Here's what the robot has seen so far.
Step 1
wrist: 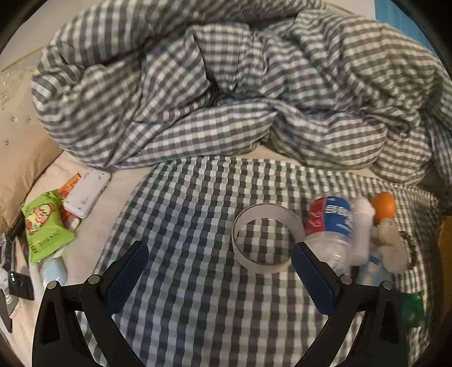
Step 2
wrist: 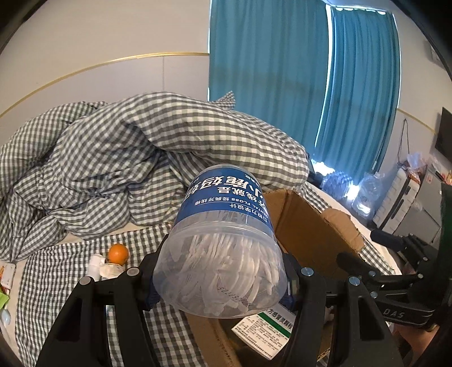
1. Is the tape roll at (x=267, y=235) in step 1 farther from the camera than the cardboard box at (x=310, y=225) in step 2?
No.
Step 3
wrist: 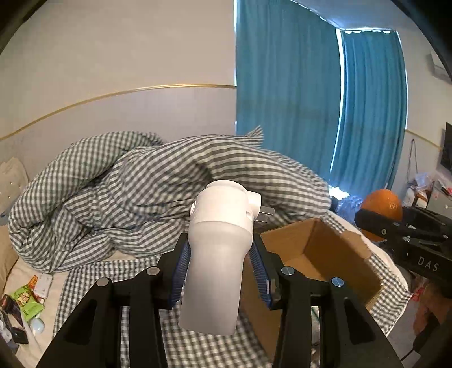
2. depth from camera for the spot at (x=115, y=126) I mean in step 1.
215 millimeters.
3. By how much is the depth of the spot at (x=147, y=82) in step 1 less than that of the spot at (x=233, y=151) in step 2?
102 millimeters.
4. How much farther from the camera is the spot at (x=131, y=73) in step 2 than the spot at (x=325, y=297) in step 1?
783 millimeters.
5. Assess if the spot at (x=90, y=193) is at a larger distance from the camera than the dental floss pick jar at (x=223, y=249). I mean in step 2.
Yes.
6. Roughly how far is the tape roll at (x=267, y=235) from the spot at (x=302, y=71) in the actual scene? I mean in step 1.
255 millimeters.
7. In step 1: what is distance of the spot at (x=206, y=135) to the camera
258 millimeters.
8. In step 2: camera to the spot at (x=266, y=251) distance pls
66 millimeters.
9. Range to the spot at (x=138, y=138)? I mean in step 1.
253 millimeters.
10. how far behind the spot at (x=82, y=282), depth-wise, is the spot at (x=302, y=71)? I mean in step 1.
40 millimeters.
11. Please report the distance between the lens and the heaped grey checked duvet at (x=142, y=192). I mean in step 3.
440 millimeters.
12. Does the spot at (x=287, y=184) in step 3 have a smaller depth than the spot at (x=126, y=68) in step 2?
Yes.
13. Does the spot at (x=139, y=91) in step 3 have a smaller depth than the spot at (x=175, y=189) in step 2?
No.
